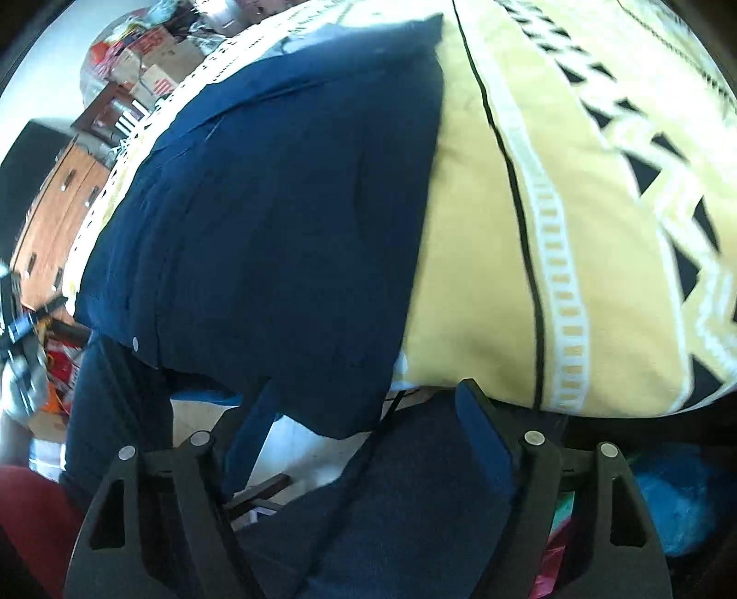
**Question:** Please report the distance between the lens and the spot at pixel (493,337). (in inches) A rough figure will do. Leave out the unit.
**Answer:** 5

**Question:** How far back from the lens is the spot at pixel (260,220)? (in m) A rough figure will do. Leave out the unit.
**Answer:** 0.20

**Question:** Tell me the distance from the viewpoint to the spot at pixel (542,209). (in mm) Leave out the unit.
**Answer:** 123

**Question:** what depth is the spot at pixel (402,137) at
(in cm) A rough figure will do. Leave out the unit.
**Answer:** 18

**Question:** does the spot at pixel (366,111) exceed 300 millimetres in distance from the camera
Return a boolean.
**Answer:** False

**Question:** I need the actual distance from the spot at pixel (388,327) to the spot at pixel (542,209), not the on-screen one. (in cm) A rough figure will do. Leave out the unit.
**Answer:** 11

